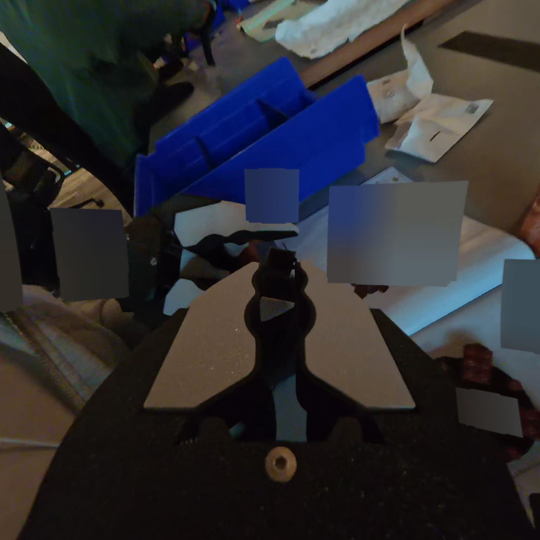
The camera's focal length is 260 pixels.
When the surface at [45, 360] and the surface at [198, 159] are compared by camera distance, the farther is the surface at [198, 159].
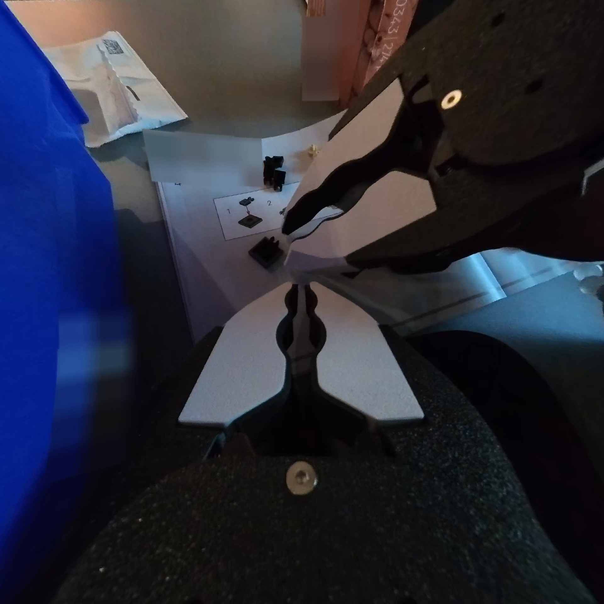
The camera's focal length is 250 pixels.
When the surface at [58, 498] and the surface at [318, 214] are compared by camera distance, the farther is the surface at [318, 214].
